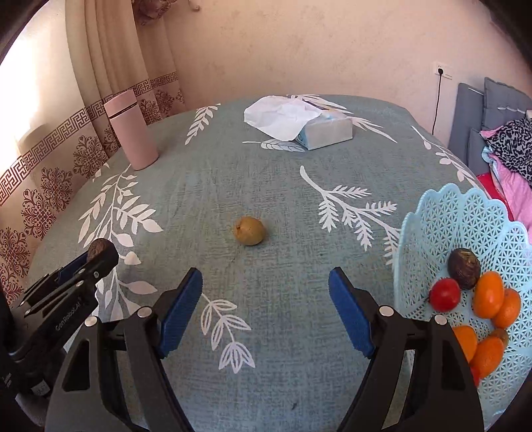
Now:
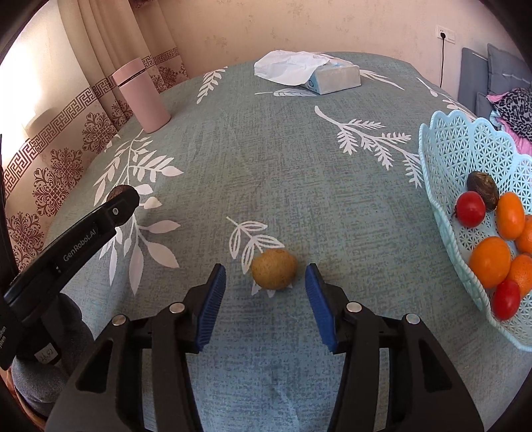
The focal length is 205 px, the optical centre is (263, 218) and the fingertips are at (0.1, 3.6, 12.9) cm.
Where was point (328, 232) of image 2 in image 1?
[293, 320]
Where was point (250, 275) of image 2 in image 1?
[218, 352]
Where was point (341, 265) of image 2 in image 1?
[302, 352]
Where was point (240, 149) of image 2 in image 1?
[220, 213]
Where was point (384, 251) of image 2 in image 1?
[346, 340]
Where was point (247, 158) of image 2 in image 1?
[225, 225]
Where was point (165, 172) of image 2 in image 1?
[146, 226]
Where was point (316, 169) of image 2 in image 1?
[291, 248]
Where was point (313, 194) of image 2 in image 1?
[284, 277]
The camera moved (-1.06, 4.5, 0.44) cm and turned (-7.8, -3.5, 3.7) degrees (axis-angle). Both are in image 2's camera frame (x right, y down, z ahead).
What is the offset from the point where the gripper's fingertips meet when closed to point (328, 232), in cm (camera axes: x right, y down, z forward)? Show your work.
Match in image 1: (293, 320)
Lens distortion: too large to triangulate
Depth by eye ≈ 14.2 cm
Right of the camera = (x - centre x) * depth / focal length = (328 - 263) * 14.2 / 205 = 4.5 cm
Down from the camera = (y - centre y) * depth / focal length = (232 - 218) * 14.2 / 205 = 1.0 cm
From the fingertips = (right, down, depth) - fingertips = (4.5, 1.0, 14.2) - (0.1, 3.6, 12.9) = (4.4, -2.6, 1.3) cm
Would the fingertips close on that exact spot? no
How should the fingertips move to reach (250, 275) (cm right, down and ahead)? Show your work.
Match in image 1: (218, 352)
Lens distortion: too large to triangulate
Depth by eye ≈ 13.8 cm
Right of the camera ≈ -0.9 cm
Down from the camera ≈ 4.0 cm
From the fingertips = (right, down, depth) - fingertips = (-0.9, 4.0, 13.8) - (0.1, 3.6, 12.9) = (-1.0, 0.4, 0.9) cm
Would the fingertips close on that exact spot? maybe
